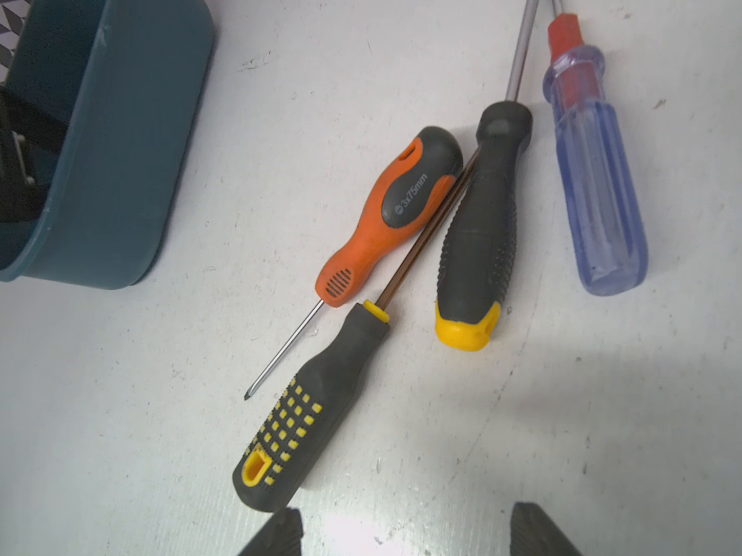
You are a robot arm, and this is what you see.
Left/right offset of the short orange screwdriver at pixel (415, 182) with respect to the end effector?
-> Right: 0.3 inches.
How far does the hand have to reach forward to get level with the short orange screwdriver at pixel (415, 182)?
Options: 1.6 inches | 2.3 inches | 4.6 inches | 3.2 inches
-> 3.2 inches
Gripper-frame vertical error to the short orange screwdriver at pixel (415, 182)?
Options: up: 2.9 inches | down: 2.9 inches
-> up: 2.9 inches
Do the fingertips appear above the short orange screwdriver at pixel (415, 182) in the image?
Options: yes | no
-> no
